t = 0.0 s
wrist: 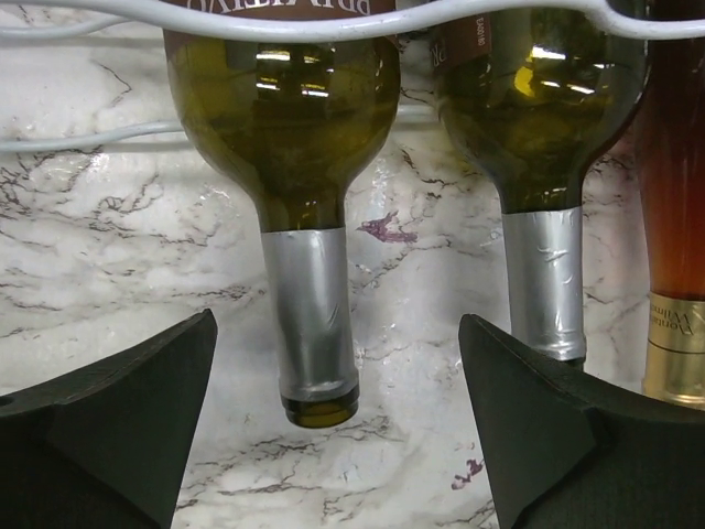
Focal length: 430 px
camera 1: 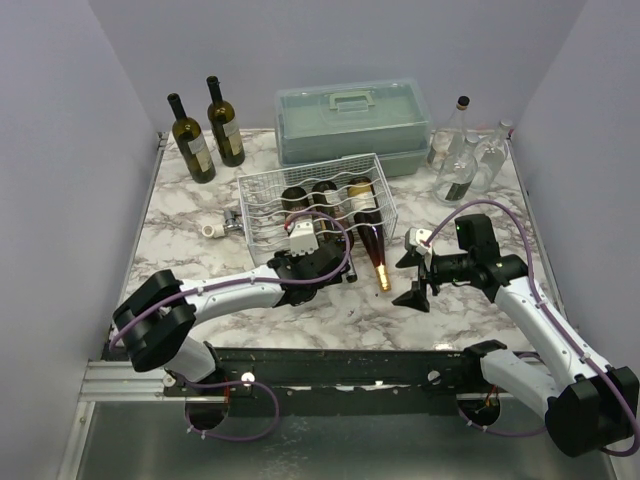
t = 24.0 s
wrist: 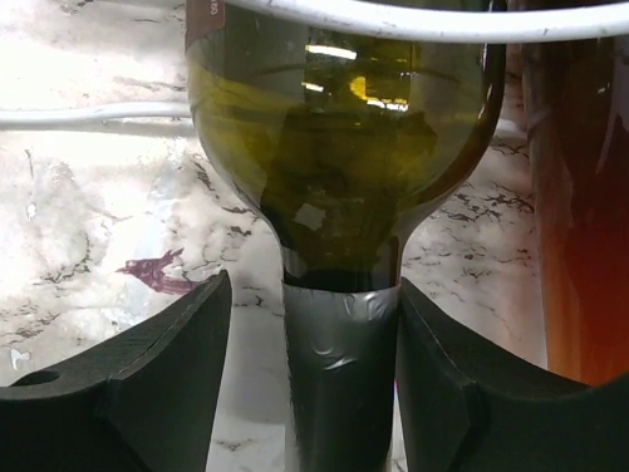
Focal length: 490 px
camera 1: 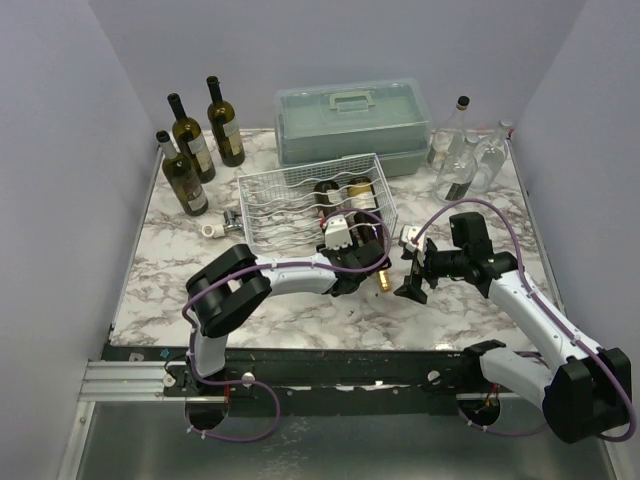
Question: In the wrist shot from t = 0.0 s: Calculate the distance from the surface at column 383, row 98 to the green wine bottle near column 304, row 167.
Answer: 1.3 inches

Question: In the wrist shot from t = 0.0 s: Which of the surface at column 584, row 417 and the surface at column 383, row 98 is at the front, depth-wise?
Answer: the surface at column 584, row 417

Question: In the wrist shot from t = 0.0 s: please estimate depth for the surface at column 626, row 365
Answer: 9.3 inches

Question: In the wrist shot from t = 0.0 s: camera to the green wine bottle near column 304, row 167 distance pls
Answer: 5.2 inches

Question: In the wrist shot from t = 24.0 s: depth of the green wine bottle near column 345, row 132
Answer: 3.7 inches

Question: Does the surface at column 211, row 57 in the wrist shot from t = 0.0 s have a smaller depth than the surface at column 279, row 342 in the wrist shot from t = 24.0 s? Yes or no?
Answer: yes

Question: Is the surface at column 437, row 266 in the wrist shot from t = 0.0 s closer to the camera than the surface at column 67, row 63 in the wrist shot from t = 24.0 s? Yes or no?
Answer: no

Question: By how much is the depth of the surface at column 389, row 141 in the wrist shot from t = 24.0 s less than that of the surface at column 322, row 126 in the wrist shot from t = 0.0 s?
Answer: 1.2 inches

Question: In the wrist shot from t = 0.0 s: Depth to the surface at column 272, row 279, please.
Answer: 5.7 inches

